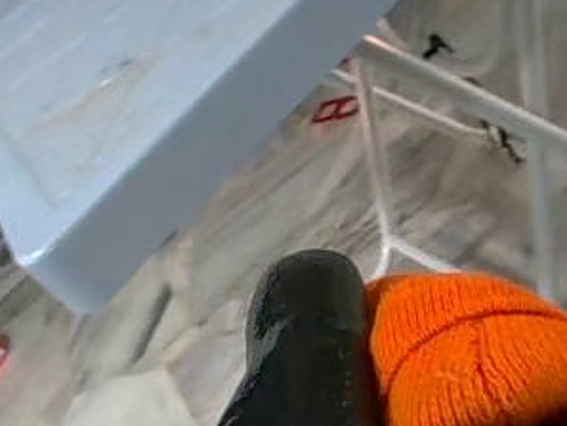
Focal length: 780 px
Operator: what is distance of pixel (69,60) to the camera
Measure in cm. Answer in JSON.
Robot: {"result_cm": 60}
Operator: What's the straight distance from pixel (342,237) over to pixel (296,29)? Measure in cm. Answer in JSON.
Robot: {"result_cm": 104}
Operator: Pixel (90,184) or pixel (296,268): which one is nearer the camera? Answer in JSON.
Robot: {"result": "pixel (296,268)"}
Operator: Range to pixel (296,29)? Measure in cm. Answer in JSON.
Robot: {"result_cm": 41}
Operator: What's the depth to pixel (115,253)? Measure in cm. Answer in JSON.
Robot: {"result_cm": 40}
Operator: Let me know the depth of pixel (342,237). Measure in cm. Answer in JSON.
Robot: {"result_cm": 143}
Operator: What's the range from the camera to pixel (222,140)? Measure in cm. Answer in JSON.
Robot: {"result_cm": 41}
